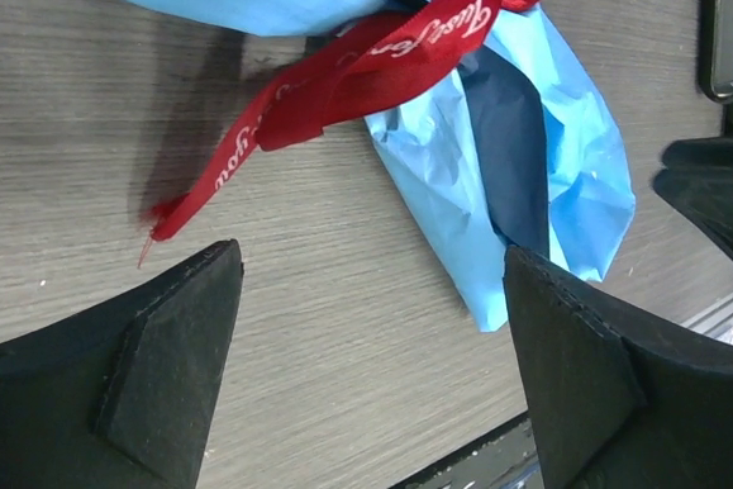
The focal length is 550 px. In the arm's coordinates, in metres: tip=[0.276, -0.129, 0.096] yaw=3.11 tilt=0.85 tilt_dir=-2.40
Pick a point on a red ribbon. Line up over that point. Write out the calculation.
Red ribbon: pixel (374, 70)
Spot straight below the gripper: (232, 181)
Error right in the picture ≈ 0.027 m
Error up in the picture ≈ 0.045 m
Picture right, in the arm's axes = (cos(yaw), sin(yaw)) = (cos(3.11), sin(3.11)) = (-1.000, 0.032)
Picture up, in the arm's axes = (-sin(yaw), cos(yaw)) = (-0.032, -1.000)
Move = error right × picture right + error up × picture up = 0.027 × (-1.000, 0.032) + 0.045 × (-0.032, -1.000) = (-0.028, -0.044) m
Target = tip + move = (0.276, -0.129) + (-0.028, -0.044) = (0.248, -0.173) m
Length of the move = √((-0.028)² + (-0.044)²) = 0.052 m
Lined up before moving (within 0.02 m)? 0.052 ≥ 0.02, so no
